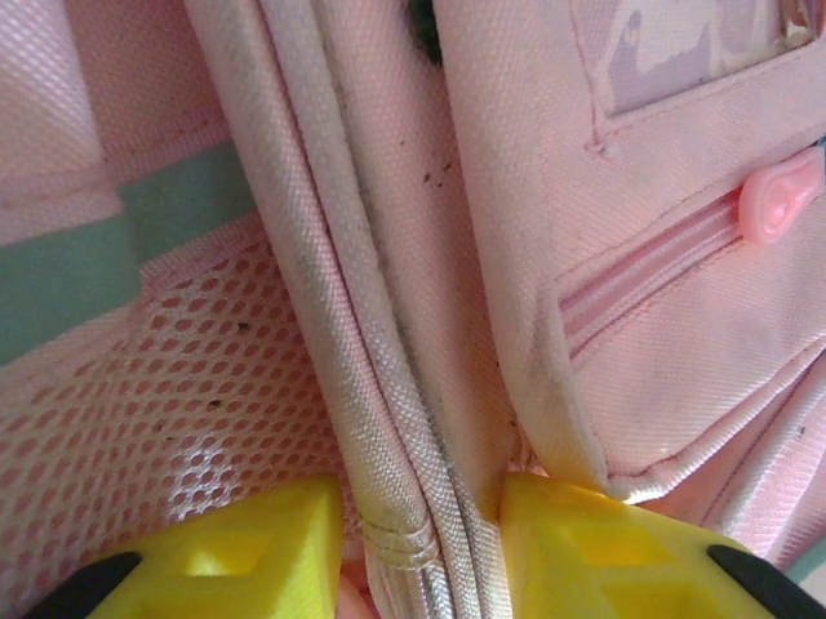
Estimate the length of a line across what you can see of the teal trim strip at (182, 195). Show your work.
Actual size ≈ 1.1 cm
Endpoints: (170, 166), (200, 235)
Size in pixels = √((200 - 170)² + (235 - 166)²) = 75 px
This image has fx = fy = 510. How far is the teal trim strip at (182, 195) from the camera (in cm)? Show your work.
Distance = focal length · actual size / size in pixels = 510 · 1.1 / 75 = 7.5 cm
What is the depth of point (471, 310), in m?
0.086
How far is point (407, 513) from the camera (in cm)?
8.4
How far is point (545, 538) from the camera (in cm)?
6.7
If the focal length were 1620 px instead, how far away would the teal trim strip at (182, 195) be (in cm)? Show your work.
Distance = focal length · actual size / size in pixels = 1620 · 1.1 / 75 = 23.8 cm
